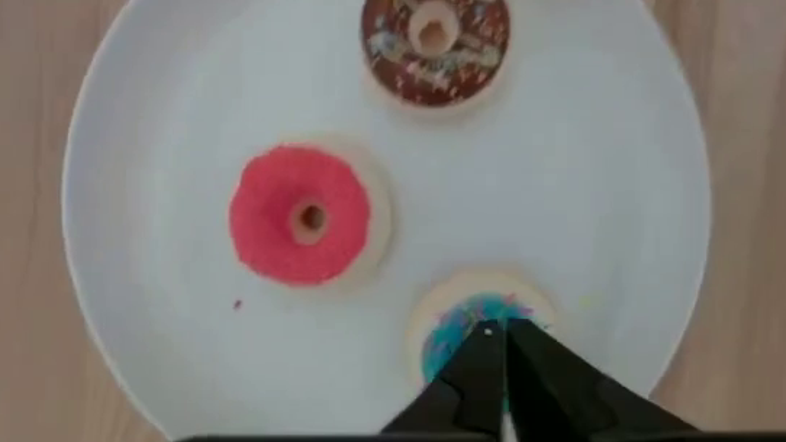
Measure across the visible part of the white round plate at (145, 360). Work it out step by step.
True size: about 20.6 cm
Edges: (63, 210), (711, 210)
Size in pixels = 711 - 63 = 648 px
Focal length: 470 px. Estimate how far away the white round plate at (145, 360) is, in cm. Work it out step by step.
Distance from the camera = focal length * true size / size in pixels = 470 * 20.6 / 648 = 14.9 cm
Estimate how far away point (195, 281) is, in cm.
15.1
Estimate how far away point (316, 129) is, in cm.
15.2
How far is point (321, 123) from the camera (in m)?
0.15
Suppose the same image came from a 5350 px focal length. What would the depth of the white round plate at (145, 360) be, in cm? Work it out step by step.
Distance from the camera = focal length * true size / size in pixels = 5350 * 20.6 / 648 = 170.1 cm
